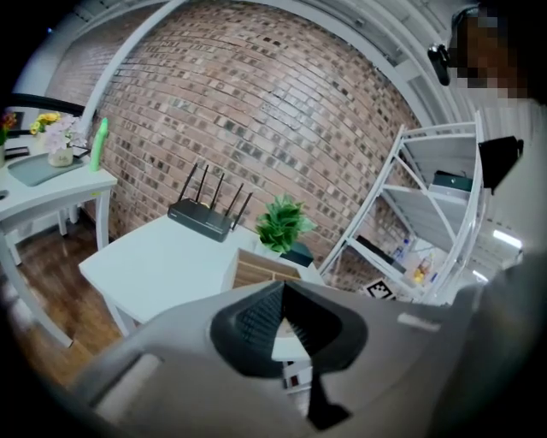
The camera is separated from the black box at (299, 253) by 64.0 centimeters.
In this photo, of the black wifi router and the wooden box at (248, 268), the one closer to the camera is the wooden box.
